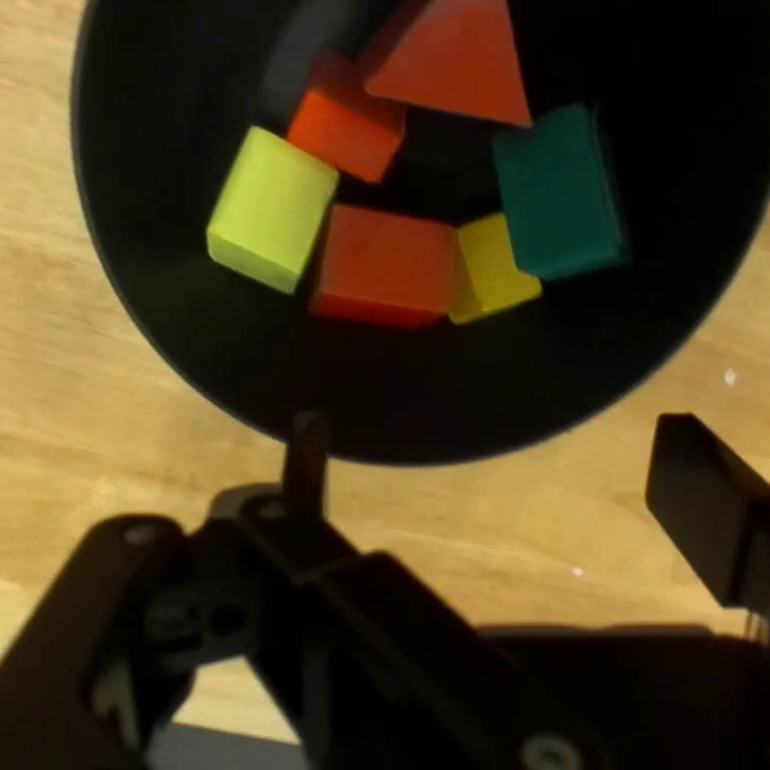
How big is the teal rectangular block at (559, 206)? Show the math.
True size ≈ 4.4 cm
Opposite edges: (540, 117), (575, 274)
Apparent size = √((575 − 540)² + (274 − 117)²) = 161 px
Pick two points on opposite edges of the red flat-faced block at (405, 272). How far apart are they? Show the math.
True size ≈ 3.8 cm
Opposite edges: (323, 257), (451, 281)
Apparent size = √((451 − 323)² + (281 − 257)²) = 130 px
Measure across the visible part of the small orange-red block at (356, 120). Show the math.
True size ≈ 2.8 cm
Opposite edges: (305, 95), (400, 142)
Apparent size = √((400 − 305)² + (142 − 95)²) = 106 px
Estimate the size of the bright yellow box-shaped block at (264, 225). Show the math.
True size ≈ 3.9 cm
Opposite edges: (243, 274), (298, 149)
Apparent size = √((298 − 243)² + (274 − 149)²) = 137 px
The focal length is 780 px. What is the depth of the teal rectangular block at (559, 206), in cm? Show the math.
Distance from the camera = focal length × true size / apparent size = 780 × 4.4 / 161 = 21.3 cm
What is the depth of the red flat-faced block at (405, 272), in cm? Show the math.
Distance from the camera = focal length × true size / apparent size = 780 × 3.8 / 130 = 22.8 cm
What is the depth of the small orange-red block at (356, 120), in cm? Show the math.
Distance from the camera = focal length × true size / apparent size = 780 × 2.8 / 106 = 20.6 cm
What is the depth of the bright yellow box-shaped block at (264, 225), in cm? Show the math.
Distance from the camera = focal length × true size / apparent size = 780 × 3.9 / 137 = 22.2 cm
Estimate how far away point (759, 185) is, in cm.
19.6
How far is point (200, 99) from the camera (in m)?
0.22
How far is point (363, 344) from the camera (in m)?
0.26
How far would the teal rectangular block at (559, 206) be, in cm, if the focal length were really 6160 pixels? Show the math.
Distance from the camera = focal length × true size / apparent size = 6160 × 4.4 / 161 = 168.3 cm
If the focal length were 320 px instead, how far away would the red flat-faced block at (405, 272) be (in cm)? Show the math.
Distance from the camera = focal length × true size / apparent size = 320 × 3.8 / 130 = 9.4 cm
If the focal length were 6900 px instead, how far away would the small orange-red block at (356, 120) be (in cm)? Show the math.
Distance from the camera = focal length × true size / apparent size = 6900 × 2.8 / 106 = 182.3 cm
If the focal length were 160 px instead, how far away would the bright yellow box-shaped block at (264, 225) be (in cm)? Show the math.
Distance from the camera = focal length × true size / apparent size = 160 × 3.9 / 137 = 4.6 cm
